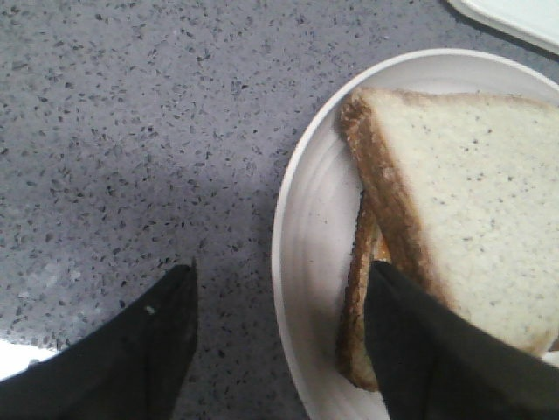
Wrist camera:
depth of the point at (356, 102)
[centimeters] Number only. 16.7
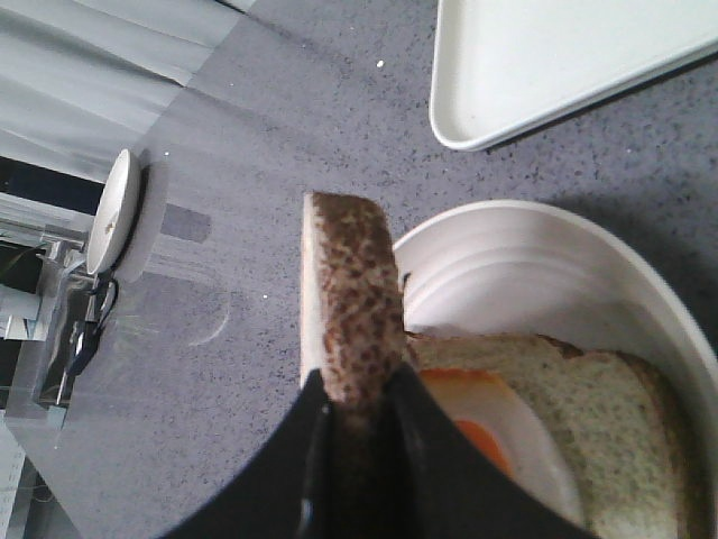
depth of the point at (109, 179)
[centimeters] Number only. 93.7
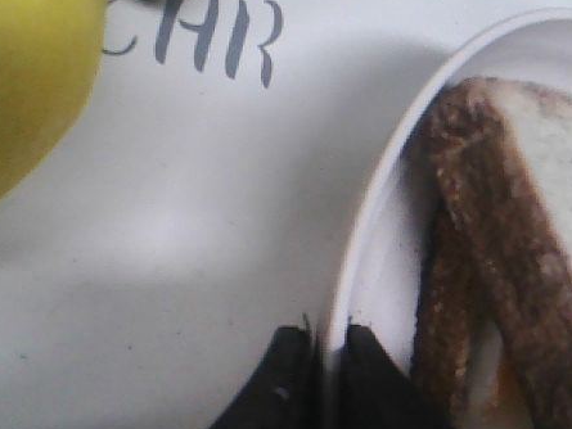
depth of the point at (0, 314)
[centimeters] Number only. 14.2
